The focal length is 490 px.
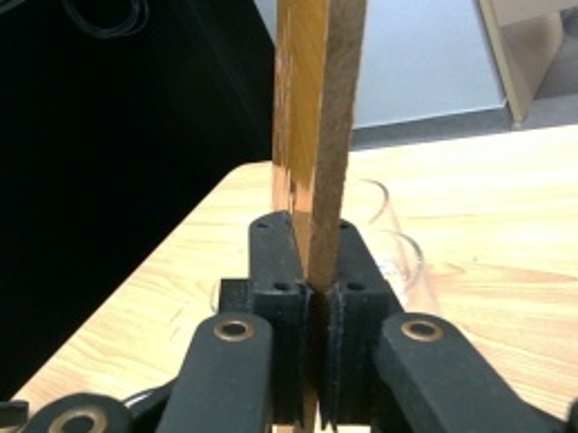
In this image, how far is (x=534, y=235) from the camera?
36.2 cm

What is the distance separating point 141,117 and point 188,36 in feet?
1.021

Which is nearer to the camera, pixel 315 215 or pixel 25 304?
pixel 315 215

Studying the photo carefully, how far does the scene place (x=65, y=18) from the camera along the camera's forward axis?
1.358 meters

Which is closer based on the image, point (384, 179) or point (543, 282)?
point (543, 282)

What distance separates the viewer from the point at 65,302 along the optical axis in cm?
137.1

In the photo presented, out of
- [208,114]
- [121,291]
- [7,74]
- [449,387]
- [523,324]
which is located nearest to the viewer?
[449,387]

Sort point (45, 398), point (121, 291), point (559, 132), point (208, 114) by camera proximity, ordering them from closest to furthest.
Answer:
point (559, 132) → point (45, 398) → point (121, 291) → point (208, 114)

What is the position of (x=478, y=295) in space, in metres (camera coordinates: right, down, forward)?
(0.129, 0.054, 0.341)

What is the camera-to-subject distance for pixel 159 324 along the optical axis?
49.2cm

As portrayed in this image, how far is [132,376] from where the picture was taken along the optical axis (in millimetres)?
445

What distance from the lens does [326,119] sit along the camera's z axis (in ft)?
0.224

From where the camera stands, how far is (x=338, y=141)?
0.070 metres

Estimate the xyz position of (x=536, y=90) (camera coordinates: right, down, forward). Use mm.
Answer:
(818, -419, 1666)

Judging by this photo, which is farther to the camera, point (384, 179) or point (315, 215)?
point (384, 179)

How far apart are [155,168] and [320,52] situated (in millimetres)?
1592

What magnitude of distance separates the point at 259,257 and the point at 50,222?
1.396 metres

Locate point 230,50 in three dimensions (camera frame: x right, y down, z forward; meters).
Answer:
(-0.193, -0.545, 1.583)

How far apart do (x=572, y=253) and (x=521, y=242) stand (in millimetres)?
36

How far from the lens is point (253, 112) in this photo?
1683mm

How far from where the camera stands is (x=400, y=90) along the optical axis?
67.16 inches

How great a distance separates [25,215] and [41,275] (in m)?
0.174

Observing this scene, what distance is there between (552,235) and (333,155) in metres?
0.336
